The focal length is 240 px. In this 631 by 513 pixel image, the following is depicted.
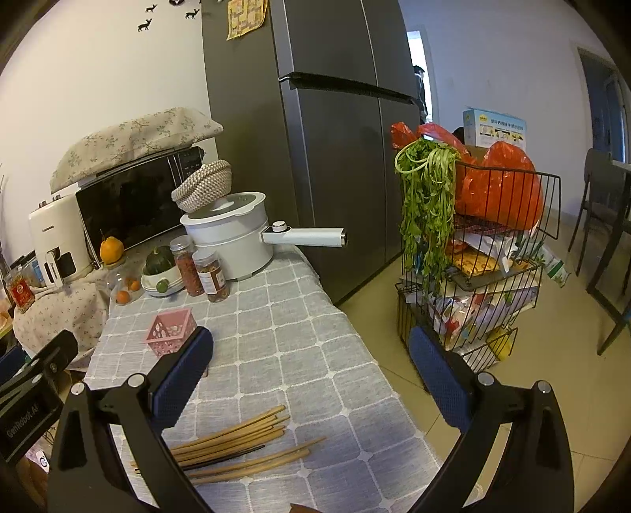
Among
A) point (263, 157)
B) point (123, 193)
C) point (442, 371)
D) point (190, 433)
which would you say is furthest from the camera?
point (263, 157)

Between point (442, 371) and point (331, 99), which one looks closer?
point (442, 371)

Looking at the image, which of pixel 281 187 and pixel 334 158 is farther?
pixel 281 187

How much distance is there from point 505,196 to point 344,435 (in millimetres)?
395

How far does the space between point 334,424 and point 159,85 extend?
4.278 feet

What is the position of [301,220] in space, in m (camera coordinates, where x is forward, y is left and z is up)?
(0.754, 0.032, 0.126)

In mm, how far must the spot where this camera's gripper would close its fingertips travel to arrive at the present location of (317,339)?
294

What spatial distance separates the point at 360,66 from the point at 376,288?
0.899m

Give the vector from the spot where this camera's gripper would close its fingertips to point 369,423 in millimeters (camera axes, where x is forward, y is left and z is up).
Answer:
(123, -73, -170)

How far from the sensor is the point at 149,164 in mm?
589

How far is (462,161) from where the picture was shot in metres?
0.260

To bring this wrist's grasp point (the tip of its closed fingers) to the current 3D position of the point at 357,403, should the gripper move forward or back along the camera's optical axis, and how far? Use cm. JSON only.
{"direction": "forward", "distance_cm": 15.4}

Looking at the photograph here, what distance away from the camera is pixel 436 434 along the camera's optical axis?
0.442 metres

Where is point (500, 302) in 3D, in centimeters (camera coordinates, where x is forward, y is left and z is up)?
(38.8, -39.4, -8.7)

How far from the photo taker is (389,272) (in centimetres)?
112.0

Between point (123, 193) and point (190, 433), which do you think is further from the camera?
point (123, 193)

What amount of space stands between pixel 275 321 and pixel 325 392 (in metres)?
0.193

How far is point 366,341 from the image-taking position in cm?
77.8

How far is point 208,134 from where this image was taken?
65.0 cm

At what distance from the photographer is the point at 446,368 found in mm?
73

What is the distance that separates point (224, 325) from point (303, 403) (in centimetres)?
24.9

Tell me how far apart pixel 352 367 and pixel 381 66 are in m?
1.044

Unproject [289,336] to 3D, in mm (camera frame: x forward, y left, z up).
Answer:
(424, 40, -135)

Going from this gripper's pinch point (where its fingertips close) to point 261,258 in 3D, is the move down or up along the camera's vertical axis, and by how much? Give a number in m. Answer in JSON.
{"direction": "up", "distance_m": 0.044}

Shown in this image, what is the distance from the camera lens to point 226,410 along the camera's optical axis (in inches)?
11.55

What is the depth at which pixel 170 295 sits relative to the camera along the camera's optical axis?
0.583 m

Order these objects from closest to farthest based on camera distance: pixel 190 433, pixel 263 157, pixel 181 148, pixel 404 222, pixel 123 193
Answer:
pixel 190 433, pixel 404 222, pixel 123 193, pixel 181 148, pixel 263 157
